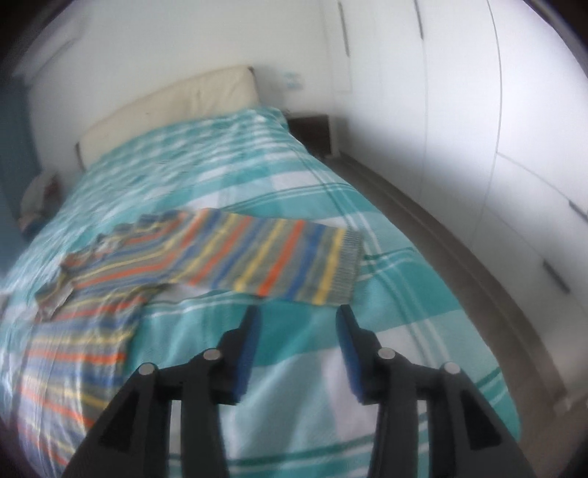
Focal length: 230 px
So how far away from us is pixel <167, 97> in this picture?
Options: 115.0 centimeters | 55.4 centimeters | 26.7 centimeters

115.0 centimeters

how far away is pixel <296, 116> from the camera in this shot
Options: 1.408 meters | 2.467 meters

1.408 meters

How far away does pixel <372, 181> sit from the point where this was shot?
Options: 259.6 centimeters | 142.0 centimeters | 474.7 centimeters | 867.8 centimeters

142.0 centimeters

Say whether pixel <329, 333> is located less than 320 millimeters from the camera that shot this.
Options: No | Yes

Yes

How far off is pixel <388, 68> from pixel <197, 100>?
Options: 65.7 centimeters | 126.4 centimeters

126.4 centimeters

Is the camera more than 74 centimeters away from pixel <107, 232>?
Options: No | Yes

No

